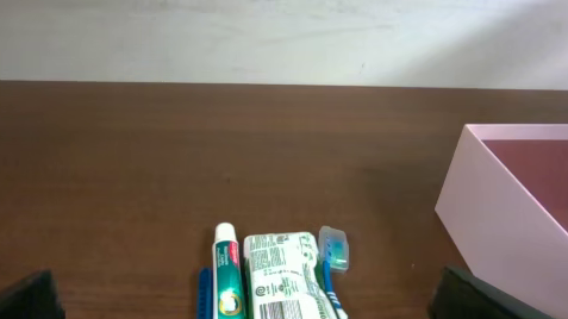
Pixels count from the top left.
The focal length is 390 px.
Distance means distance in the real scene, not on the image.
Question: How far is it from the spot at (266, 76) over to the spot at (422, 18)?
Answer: 9.6 in

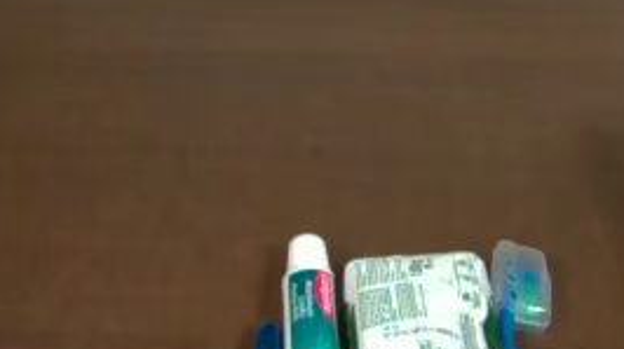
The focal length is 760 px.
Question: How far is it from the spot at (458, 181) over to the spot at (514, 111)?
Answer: 3.0 in

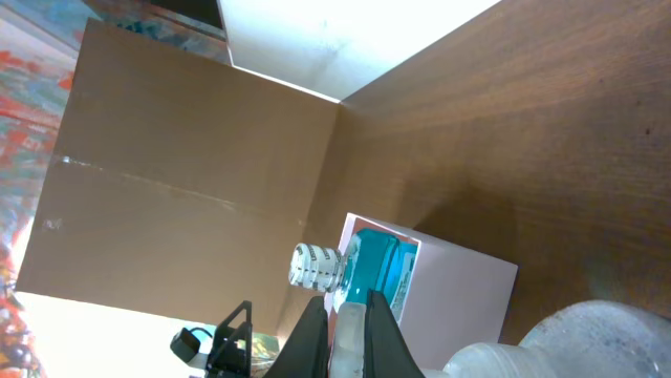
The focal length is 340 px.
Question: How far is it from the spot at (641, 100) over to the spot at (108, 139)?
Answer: 46.5 in

